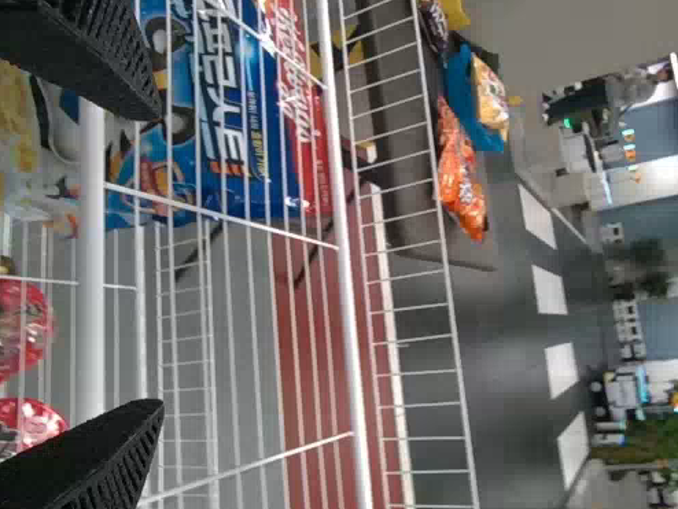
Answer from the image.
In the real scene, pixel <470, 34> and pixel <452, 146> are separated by 0.7 metres, point to point.
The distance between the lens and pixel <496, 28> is 1.8 metres.
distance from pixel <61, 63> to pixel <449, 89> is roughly 1.5 metres
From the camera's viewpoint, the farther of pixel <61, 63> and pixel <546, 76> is pixel <546, 76>.
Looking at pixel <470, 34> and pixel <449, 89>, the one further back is pixel <470, 34>.
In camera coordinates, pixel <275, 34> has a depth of 0.5 metres.
